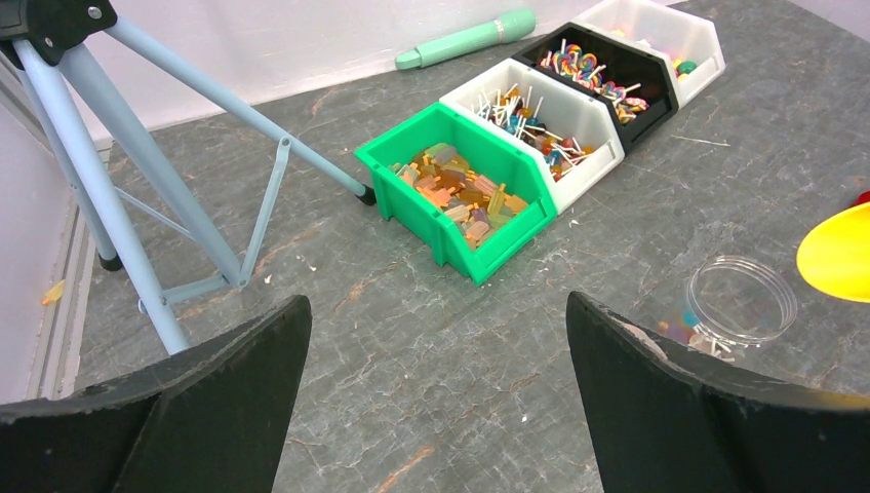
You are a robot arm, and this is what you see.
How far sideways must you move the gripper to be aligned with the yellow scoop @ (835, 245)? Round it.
Right 23 cm.
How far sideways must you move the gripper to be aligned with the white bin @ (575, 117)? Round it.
Right 16 cm.
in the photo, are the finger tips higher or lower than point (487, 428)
Higher.
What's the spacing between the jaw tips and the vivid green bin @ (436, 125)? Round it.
About 39 cm.
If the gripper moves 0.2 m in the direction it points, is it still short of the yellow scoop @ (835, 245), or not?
No.
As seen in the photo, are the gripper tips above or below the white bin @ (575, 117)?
Below.
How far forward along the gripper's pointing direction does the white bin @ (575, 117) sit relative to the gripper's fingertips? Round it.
About 36 cm.
